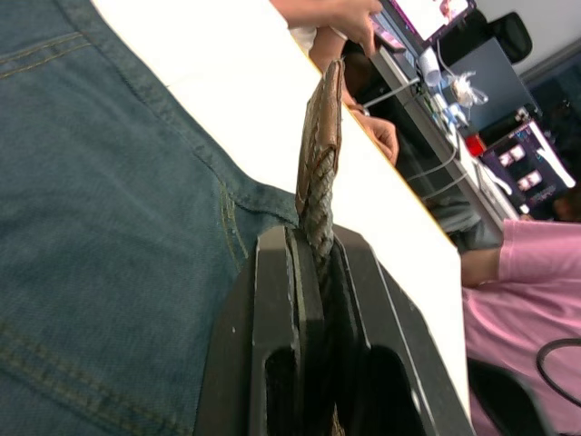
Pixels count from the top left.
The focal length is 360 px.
pixel [418, 45] or pixel [109, 139] farther away ... pixel [418, 45]
pixel [321, 46] z distance from camera ... 0.750 m
distance from camera to pixel [341, 346] ... 0.062 m
pixel [195, 70] distance to camera ... 0.293 m
distance from camera to pixel [189, 207] ... 0.213 m
depth reading for pixel [81, 232] ... 0.161 m
point-to-point distance pixel [321, 46]–pixel [195, 70] ... 0.534 m
direct distance pixel [418, 45]–pixel [189, 207] ... 1.260 m
